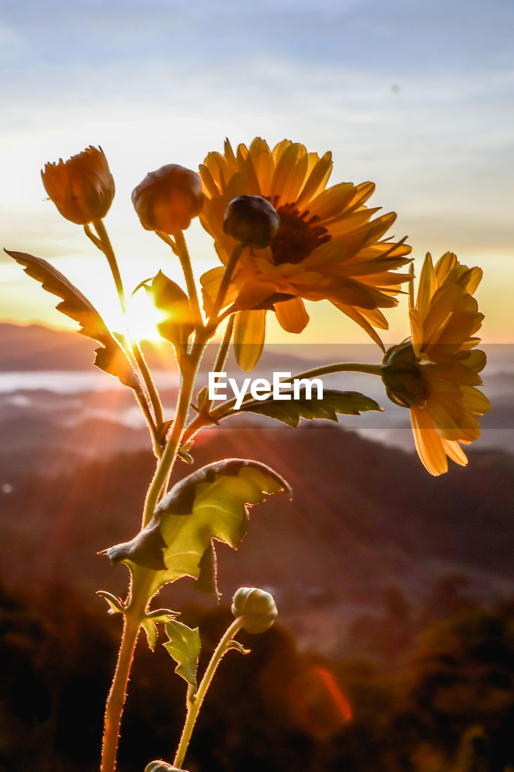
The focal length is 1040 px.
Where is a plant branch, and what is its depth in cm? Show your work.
Location: (226, 281)
Endpoints: (210, 321), (239, 242)
Size in the image = √((239 - 210)² + (321 - 242)²) = 84 px
True size ≈ 1.8 cm
Distance = focal length · true size / size in the image = 1040 · 1.8 / 84 = 22.3 cm
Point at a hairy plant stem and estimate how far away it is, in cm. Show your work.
Location: (129, 336)
Endpoints: (98, 220), (155, 444)
Size in the image = √((155 - 98)² + (444 - 220)²) = 231 px
True size ≈ 5.3 cm
Distance = focal length · true size / size in the image = 1040 · 5.3 / 231 = 23.9 cm
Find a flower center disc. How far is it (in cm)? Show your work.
Location: (296, 236)
Endpoints: (277, 265), (308, 210)
Size in the image = √((308 - 277)² + (265 - 210)²) = 63 px
True size ≈ 1.5 cm
Distance = focal length · true size / size in the image = 1040 · 1.5 / 63 = 24.8 cm
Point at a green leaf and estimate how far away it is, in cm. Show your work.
Location: (198, 522)
Endpoints: (133, 576), (267, 466)
Size in the image = √((267 - 133)² + (576 - 466)²) = 173 px
True size ≈ 3.8 cm
Distance = focal length · true size / size in the image = 1040 · 3.8 / 173 = 22.8 cm
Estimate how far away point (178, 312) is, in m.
0.23
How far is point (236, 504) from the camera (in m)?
0.23
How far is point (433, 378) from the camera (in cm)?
23.9
